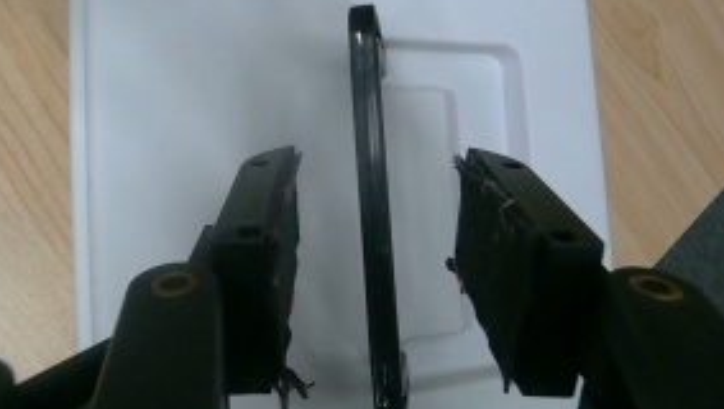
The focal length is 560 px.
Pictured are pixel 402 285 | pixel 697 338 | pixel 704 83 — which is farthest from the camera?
pixel 704 83

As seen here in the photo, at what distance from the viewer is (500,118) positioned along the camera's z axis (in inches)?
7.76

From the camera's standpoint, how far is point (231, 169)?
0.157 metres

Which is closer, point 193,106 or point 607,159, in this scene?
point 193,106

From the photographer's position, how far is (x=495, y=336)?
3.49 inches

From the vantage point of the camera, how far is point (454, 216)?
18.7 cm

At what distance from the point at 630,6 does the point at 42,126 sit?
0.248 metres

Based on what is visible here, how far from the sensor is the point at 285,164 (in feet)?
0.330

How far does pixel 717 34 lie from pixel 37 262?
1.017 feet

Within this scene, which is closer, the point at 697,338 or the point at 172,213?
the point at 697,338

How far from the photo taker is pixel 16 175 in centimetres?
16.0

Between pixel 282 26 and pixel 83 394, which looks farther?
pixel 282 26

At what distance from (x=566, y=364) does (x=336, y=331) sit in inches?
3.72

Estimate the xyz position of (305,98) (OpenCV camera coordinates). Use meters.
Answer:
(-0.017, -0.032, 0.166)

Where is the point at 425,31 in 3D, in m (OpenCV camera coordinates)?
(0.021, -0.057, 0.182)

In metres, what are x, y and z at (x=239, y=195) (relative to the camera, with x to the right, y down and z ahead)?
(-0.020, -0.001, 0.088)

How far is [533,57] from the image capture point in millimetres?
199

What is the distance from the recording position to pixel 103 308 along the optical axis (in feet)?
0.480

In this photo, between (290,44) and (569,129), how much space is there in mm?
107

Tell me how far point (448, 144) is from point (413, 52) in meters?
0.033

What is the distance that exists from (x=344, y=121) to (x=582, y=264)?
10.7 cm

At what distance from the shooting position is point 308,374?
164 mm

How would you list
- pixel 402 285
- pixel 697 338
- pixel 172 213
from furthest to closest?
pixel 402 285
pixel 172 213
pixel 697 338
